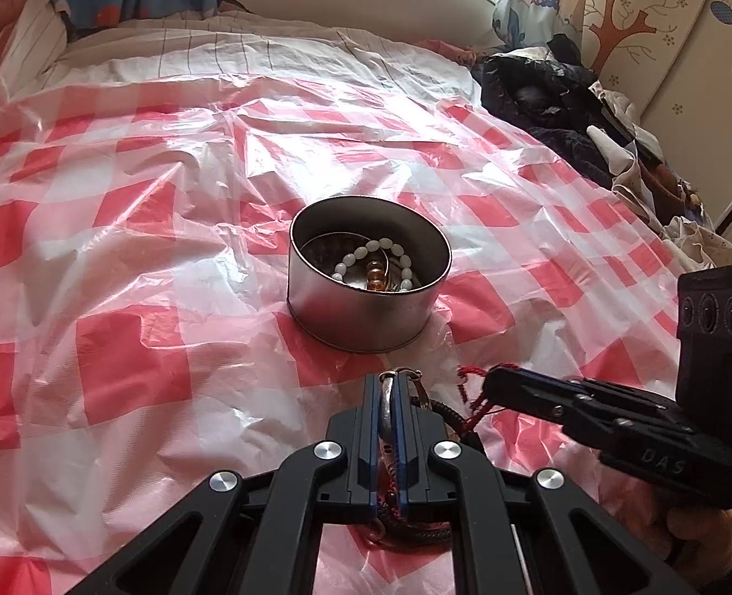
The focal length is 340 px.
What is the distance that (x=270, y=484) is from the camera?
2.68 inches

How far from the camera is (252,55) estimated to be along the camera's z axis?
0.491 meters

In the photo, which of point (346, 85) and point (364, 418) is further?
point (346, 85)

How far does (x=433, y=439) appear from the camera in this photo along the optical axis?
0.282 ft

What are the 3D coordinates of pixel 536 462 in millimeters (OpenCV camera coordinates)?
(106, 104, 173)

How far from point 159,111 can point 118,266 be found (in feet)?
0.928

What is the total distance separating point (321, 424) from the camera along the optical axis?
6.19 inches

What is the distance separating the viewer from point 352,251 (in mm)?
237

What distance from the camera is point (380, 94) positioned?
53.2cm

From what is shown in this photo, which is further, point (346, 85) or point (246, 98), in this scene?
point (346, 85)

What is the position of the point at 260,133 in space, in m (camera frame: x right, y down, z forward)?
(-0.110, -0.169, 0.307)

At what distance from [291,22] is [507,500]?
1.026m

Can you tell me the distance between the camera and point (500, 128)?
549 mm

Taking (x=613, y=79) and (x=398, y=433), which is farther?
(x=613, y=79)

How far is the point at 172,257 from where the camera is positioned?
0.175 m

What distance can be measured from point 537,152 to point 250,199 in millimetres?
524

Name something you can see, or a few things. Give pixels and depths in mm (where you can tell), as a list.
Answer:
- round metal tin (368, 293): 168 mm
- red-checked plastic sheet (125, 272): 145 mm
- cupboard (709, 53)
- white bead bracelet (377, 258)

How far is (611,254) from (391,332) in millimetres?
408
